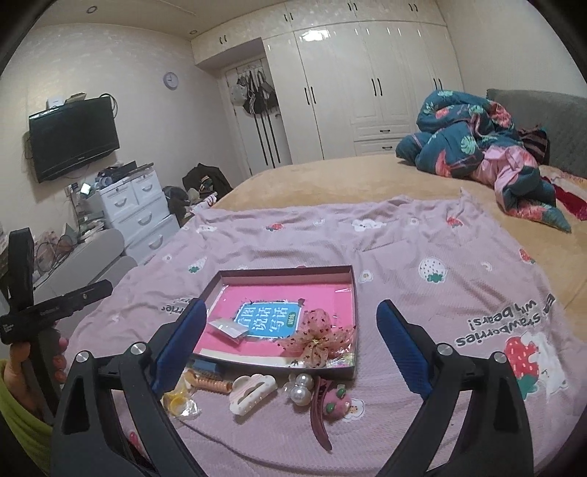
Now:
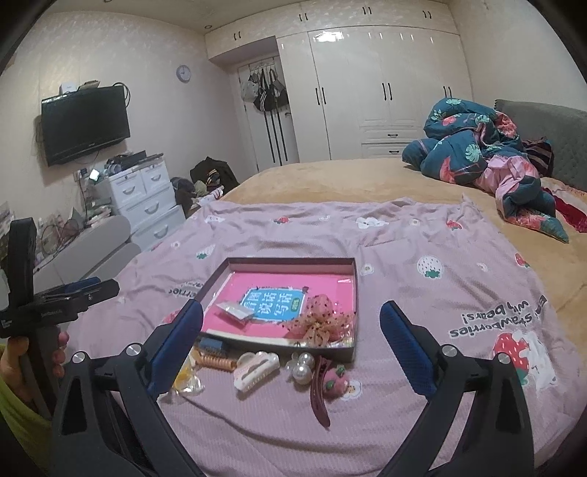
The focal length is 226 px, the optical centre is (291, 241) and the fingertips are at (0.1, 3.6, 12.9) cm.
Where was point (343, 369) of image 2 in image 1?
[344, 390]
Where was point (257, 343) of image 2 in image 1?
[252, 365]
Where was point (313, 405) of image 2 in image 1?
[313, 427]
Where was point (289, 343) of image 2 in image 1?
[286, 363]
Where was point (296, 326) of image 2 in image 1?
[292, 344]
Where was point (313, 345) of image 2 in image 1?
[310, 364]
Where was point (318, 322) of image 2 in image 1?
[316, 339]
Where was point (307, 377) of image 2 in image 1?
[306, 399]
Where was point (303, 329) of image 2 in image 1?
[300, 347]
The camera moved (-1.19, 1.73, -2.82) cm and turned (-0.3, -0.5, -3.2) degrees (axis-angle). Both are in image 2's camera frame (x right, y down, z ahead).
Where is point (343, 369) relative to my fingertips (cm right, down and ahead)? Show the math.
In image 1: (344, 390)
Lens distortion: too large to triangulate
Estimated depth ≈ 25.4 cm
Right of the camera ≈ 6.8 cm
Down from the camera ≈ 16.7 cm
Offset = (right, down, depth) - fingertips = (6.8, 16.7, 25.4) - (0.1, 3.6, 12.9) = (6.7, 13.1, 12.5) cm
Would the fingertips close on that exact spot? no
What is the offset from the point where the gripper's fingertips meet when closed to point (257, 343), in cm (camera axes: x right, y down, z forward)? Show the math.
In image 1: (252, 365)
Lens distortion: too large to triangulate
Estimated depth ≈ 30.7 cm
Right of the camera ≈ -5.0 cm
Down from the camera ≈ 15.2 cm
Offset = (right, down, depth) - fingertips = (-5.0, 15.2, 30.7) - (0.1, 3.6, 12.9) = (-5.1, 11.6, 17.8) cm
Would the fingertips close on that exact spot? no
